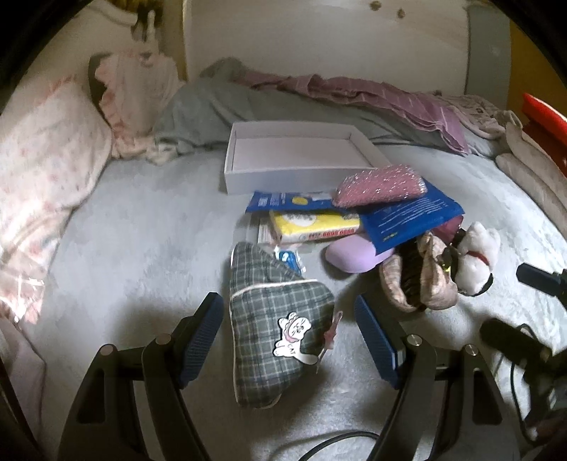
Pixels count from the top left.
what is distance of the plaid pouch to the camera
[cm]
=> About 13.4cm.
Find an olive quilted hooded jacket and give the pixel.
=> This photo doesn't show any olive quilted hooded jacket.
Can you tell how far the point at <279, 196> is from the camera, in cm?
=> About 26.3cm.
